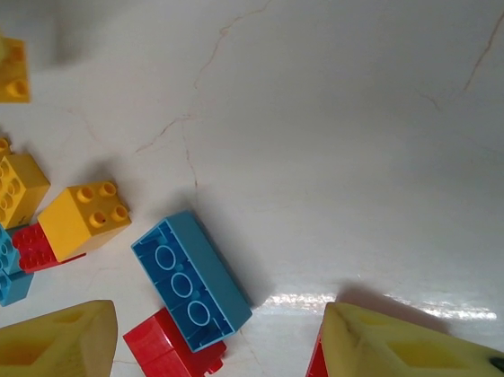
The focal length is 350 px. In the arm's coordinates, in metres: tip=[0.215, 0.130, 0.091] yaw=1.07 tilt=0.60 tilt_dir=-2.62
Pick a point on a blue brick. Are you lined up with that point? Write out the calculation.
Blue brick: pixel (190, 282)
Where the gripper would land if lowered vertically: (307, 241)
Error right in the image ≈ -0.050 m
Error up in the image ≈ -0.024 m
Image right, in the arm's axes = (cos(yaw), sin(yaw)) = (cos(1.07), sin(1.07)) = (0.480, 0.877)
Image up, in the arm's axes = (-sin(yaw), cos(yaw)) = (-0.877, 0.480)
Move = error right × image right + error up × image up = -0.050 × (0.480, 0.877) + (-0.024) × (-0.877, 0.480) = (-0.003, -0.055) m
Target = tip + move = (0.215, 0.130) + (-0.003, -0.055) = (0.212, 0.075) m
Distance to move = √((-0.003)² + (-0.055)²) = 0.055 m
Lined up (within 0.02 m)? 0.055 ≥ 0.02, so no
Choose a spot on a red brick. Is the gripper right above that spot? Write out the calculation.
Red brick: pixel (172, 357)
Where the gripper would land if lowered vertically: (307, 241)
Error right in the image ≈ -0.055 m
Error up in the image ≈ -0.061 m
Image right, in the arm's axes = (cos(yaw), sin(yaw)) = (cos(1.07), sin(1.07)) = (0.480, 0.877)
Image up, in the arm's axes = (-sin(yaw), cos(yaw)) = (-0.877, 0.480)
Move = error right × image right + error up × image up = -0.055 × (0.480, 0.877) + (-0.061) × (-0.877, 0.480) = (0.027, -0.078) m
Target = tip + move = (0.215, 0.130) + (0.027, -0.078) = (0.242, 0.052) m
Distance to move = √(0.027² + (-0.078)²) = 0.083 m
Lined up (within 0.02 m)? 0.083 ≥ 0.02, so no
